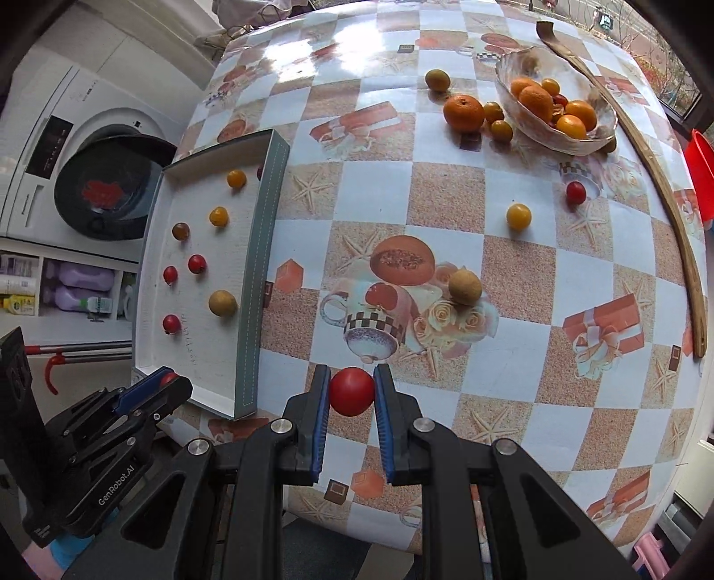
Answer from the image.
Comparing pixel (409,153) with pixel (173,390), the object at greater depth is pixel (409,153).
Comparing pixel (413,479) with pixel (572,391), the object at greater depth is pixel (572,391).
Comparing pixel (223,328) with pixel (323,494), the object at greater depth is pixel (223,328).
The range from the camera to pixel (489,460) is 62 mm.
